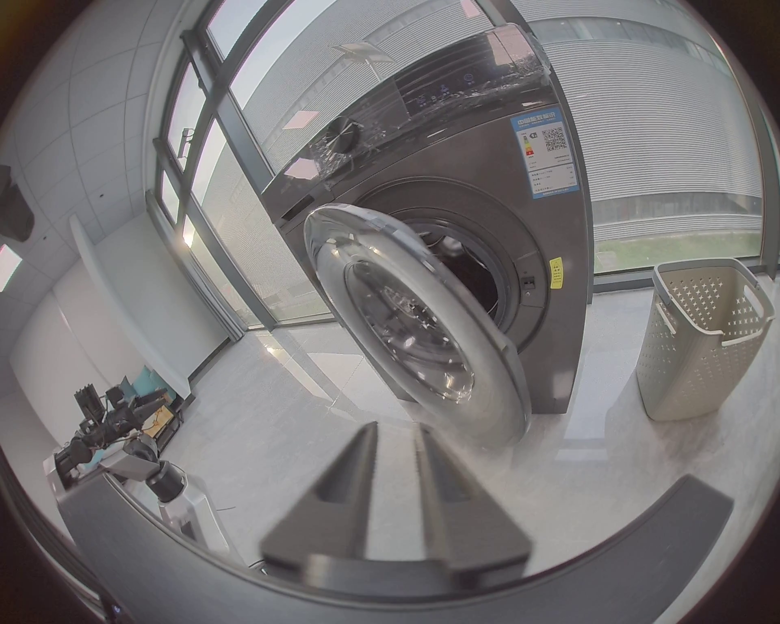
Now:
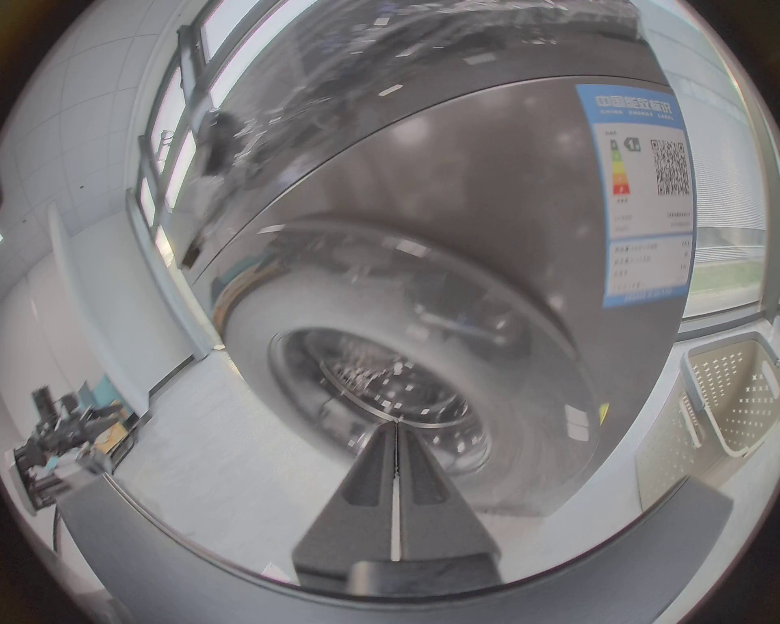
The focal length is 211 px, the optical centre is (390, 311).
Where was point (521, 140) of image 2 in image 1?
[484, 146]
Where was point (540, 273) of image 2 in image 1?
[498, 192]
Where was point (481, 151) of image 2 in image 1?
[470, 151]
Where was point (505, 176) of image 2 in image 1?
[480, 159]
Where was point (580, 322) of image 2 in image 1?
[521, 210]
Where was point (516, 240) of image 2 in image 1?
[486, 180]
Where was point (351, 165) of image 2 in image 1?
[423, 157]
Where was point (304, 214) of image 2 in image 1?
[399, 177]
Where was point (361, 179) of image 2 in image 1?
[427, 162]
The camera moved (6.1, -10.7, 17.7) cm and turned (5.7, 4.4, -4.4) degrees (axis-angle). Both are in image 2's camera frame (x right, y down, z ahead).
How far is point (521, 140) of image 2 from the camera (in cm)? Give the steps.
Match in image 1: (484, 146)
Lens distortion: too large to triangulate
Depth by eye ≈ 6.5 cm
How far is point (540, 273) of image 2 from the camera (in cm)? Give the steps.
Match in image 1: (498, 192)
Lens distortion: too large to triangulate
Depth by eye ≈ 9.4 cm
